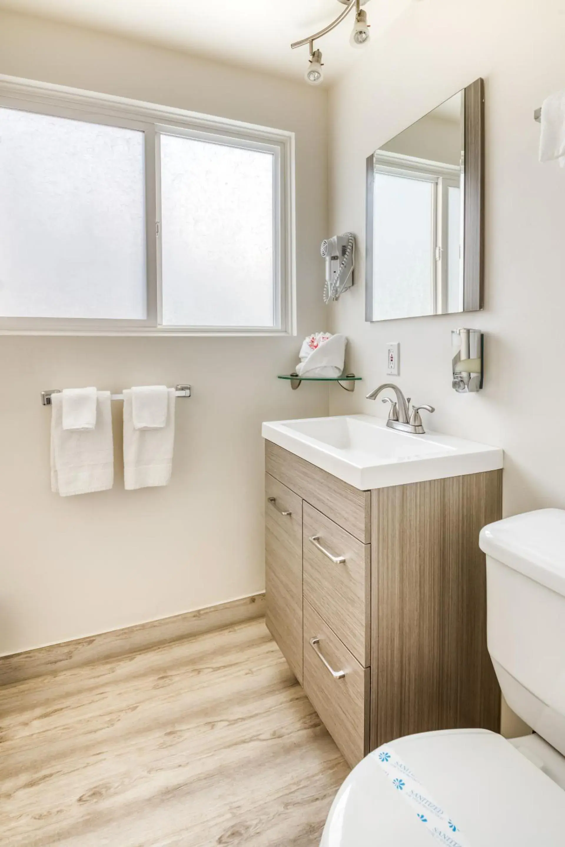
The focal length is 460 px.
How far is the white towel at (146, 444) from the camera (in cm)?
176.8
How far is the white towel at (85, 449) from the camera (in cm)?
166.6
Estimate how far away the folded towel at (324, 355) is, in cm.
193.2
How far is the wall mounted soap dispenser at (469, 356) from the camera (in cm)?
127.1
